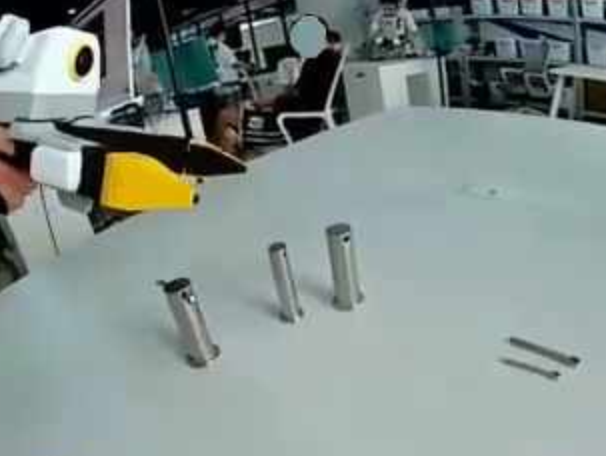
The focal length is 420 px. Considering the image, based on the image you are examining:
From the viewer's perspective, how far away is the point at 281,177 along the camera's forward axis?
0.693 metres

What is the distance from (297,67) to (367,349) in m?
3.823

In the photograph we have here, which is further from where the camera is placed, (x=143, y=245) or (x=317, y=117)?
(x=317, y=117)

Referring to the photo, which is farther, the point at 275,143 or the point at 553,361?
the point at 275,143

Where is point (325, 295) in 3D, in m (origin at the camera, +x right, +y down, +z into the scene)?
(0.019, 0.056, 0.351)

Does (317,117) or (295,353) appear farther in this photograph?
(317,117)

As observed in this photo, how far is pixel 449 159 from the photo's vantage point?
0.656 metres

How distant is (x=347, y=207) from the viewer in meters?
0.525

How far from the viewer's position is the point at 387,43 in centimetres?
457.4

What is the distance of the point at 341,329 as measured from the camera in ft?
1.003

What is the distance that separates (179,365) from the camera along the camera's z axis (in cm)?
29.6

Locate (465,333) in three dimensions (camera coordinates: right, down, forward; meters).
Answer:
(0.115, 0.071, 0.277)

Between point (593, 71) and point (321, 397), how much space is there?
346.1 centimetres

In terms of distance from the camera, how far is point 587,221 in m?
0.399

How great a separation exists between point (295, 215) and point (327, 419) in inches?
12.88

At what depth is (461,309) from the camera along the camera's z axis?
0.992 feet

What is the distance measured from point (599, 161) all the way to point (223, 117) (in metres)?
2.194

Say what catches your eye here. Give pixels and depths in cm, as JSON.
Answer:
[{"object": "loose cotter pins", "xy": [559, 355], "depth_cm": 23.6}]
